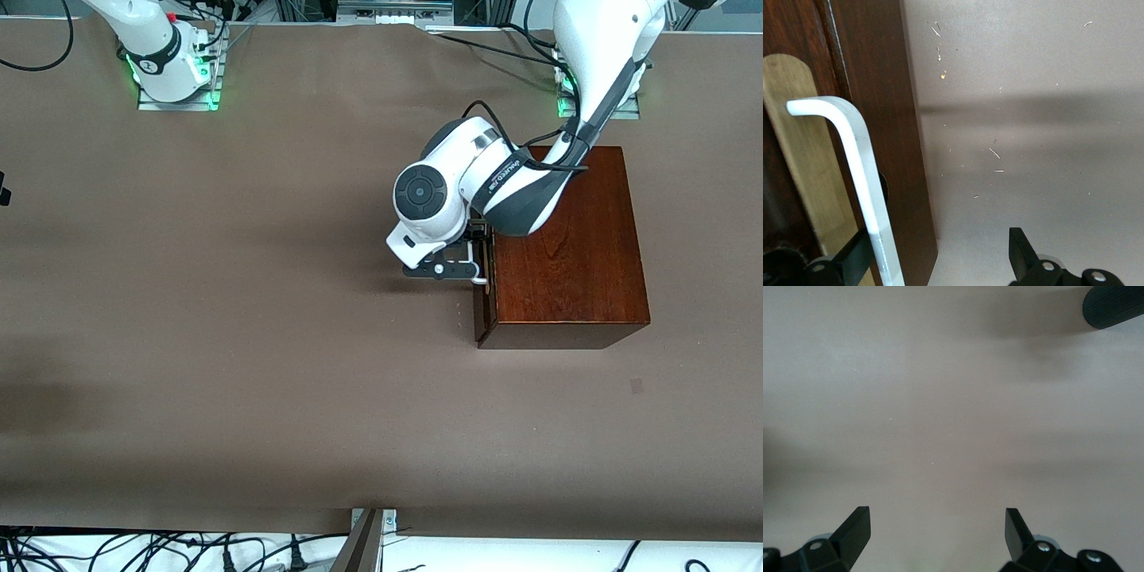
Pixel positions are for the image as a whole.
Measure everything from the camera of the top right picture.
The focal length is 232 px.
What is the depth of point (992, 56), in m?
0.229
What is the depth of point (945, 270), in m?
0.350
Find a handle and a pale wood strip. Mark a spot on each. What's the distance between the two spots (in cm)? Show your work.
Handle: pixel (858, 172), depth ≈ 11.5 cm
Pale wood strip: pixel (798, 155), depth ≈ 11.4 cm
Gap across the image ≈ 3.1 cm
Depth gap = 11.5 - 11.4 = 0.1 cm
Total distance = sqrt(gap across the image^2 + depth gap^2) = sqrt(3.1^2 + 0.1^2) = 3.1 cm
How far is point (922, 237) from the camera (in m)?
0.279
